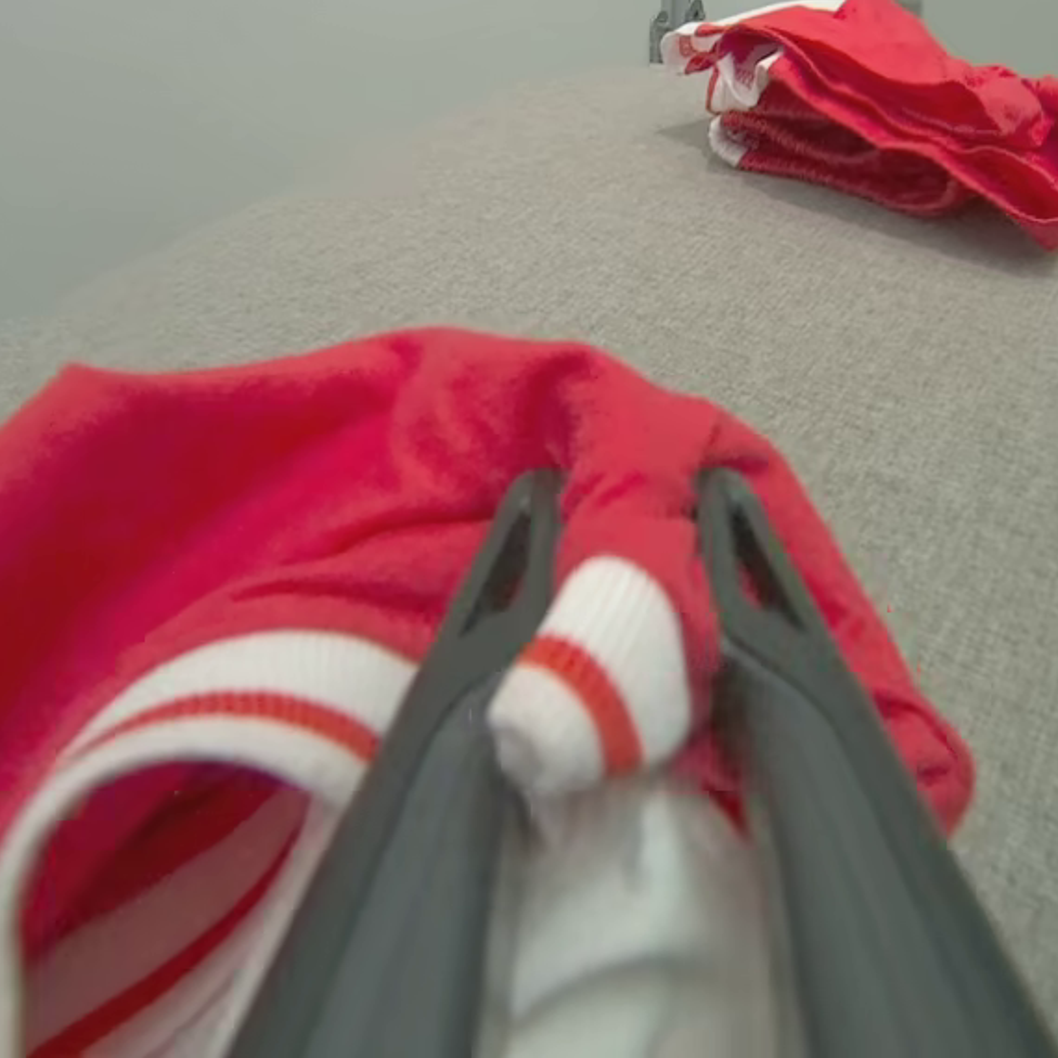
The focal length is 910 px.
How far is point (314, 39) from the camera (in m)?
0.703
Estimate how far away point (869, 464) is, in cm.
22.0
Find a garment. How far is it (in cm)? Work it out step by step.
Position in the image: (851, 108)
Endpoints: (882, 202), (928, 34)
Size in pixels = sqrt((928 - 882)^2 + (202 - 34)^2) = 174 px
Physical size ≈ 6.4 cm
Depth = focal length * physical size / size in pixels = 910 * 6.4 / 174 = 33.5 cm
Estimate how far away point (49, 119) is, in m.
0.560
